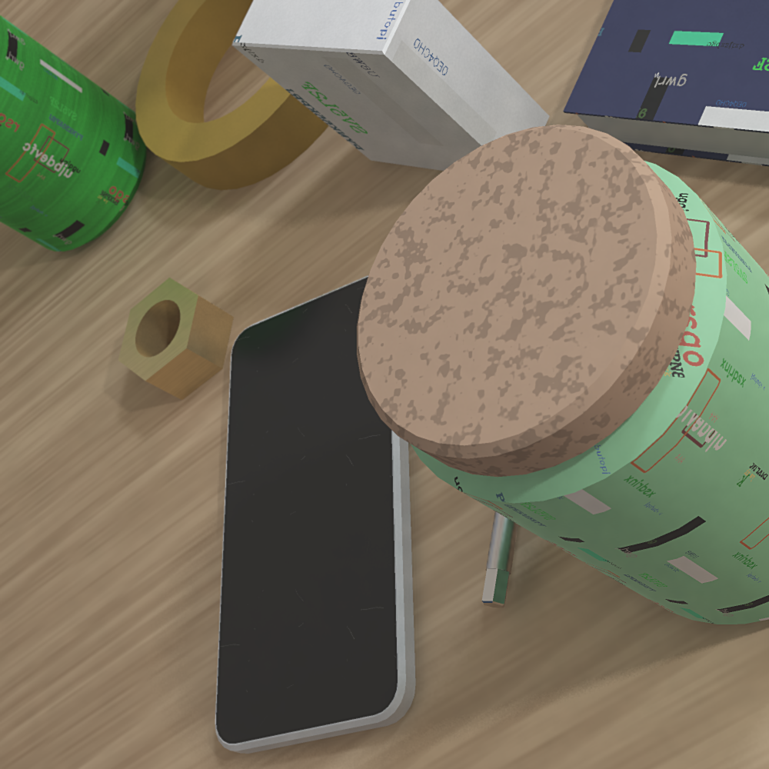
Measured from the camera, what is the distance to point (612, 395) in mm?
242

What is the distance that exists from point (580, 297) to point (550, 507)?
0.045 m

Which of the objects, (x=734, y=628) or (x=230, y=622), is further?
(x=230, y=622)

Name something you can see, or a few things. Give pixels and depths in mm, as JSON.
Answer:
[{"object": "jar", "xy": [584, 363], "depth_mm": 243}]

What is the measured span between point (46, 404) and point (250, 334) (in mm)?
127

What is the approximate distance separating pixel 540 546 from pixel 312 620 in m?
0.081

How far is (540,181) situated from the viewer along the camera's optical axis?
26.7 cm

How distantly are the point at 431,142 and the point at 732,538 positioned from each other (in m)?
0.208

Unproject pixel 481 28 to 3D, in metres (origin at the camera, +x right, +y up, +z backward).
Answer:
(0.037, 0.134, -0.491)

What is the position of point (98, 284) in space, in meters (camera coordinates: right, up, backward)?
(-0.127, 0.044, -0.579)

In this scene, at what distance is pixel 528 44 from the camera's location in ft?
1.548

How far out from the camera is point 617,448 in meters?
0.252

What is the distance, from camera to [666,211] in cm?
24.7

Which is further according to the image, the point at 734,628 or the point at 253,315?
the point at 253,315

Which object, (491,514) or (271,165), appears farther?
(271,165)

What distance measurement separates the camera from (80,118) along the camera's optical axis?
1.829ft

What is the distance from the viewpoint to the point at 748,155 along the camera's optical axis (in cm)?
39.4

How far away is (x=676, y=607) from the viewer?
33.1 centimetres
